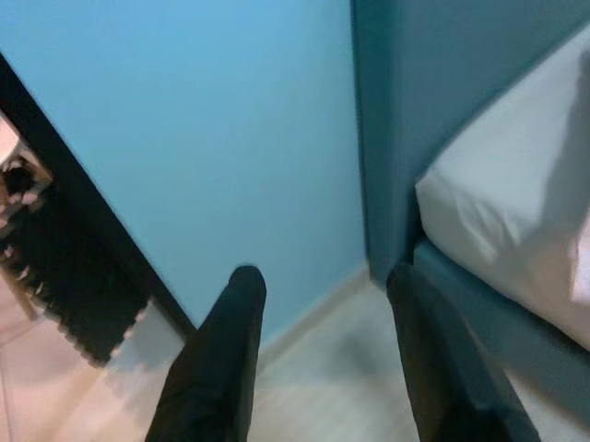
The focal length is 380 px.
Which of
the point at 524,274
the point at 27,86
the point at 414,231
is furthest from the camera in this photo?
the point at 414,231

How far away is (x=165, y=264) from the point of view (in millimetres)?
551

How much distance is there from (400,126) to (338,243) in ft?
0.983

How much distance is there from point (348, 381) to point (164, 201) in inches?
22.30

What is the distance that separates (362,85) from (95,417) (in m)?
0.906

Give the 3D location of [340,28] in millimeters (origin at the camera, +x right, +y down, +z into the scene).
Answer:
(60, -272, 530)

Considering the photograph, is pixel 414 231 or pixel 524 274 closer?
pixel 524 274

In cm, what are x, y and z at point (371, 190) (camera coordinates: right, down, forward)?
(14.5, -5.7, 74.1)

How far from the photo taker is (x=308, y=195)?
2.179 feet

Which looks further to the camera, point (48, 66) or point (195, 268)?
point (195, 268)

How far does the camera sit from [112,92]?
1.307 feet

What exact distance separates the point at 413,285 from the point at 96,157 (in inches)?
16.89

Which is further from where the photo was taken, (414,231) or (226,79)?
(414,231)

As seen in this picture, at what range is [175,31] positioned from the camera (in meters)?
0.407

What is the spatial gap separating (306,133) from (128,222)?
0.291 m

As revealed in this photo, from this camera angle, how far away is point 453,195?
60.6 cm

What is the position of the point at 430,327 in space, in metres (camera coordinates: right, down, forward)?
(0.027, 0.022, 0.075)

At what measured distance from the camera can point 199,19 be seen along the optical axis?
0.415 meters

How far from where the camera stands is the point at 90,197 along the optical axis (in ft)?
1.463

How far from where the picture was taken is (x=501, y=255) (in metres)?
0.589

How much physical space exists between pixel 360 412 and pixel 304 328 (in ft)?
0.698

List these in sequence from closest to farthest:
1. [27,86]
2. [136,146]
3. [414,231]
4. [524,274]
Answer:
[27,86]
[136,146]
[524,274]
[414,231]

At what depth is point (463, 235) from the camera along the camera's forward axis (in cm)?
64.4
